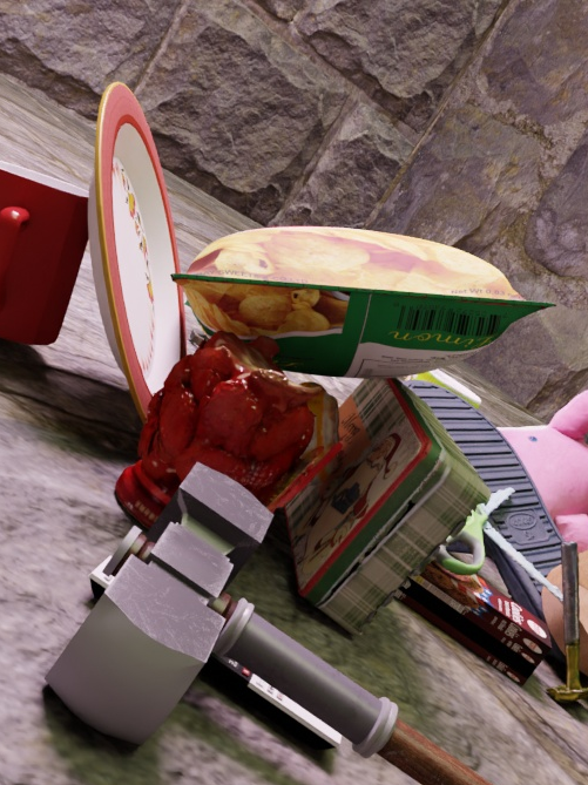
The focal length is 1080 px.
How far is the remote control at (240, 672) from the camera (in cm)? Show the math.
Opposite edges: (95, 567), (331, 747)
Actual size across the view: about 12.5 cm
Size in pixels = sqrt((331 - 95)^2 + (747 - 567)^2) = 297 px
Distance from the camera = focal length * actual size / size in pixels = 1080 * 12.5 / 297 = 45.5 cm
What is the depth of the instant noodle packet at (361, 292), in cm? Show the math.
Opposite edges: (171, 275), (551, 304)
Actual size across the view: about 23.6 cm
Size in pixels = sqrt((551 - 171)^2 + (304 - 275)^2) = 381 px
Distance from the camera = focal length * actual size / size in pixels = 1080 * 23.6 / 381 = 66.9 cm
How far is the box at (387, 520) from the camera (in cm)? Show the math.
Opposite edges: (452, 439), (298, 593)
Actual size across the view: about 13.4 cm
Size in pixels = sqrt((452 - 298)^2 + (593 - 439)^2) = 218 px
Distance from the camera = focal length * actual size / size in pixels = 1080 * 13.4 / 218 = 66.4 cm
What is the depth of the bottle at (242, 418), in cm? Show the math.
Opposite edges: (137, 446), (340, 446)
Actual size across the view: about 10.8 cm
Size in pixels = 340 - 137 = 203 px
Distance from the camera = focal length * actual size / size in pixels = 1080 * 10.8 / 203 = 57.5 cm
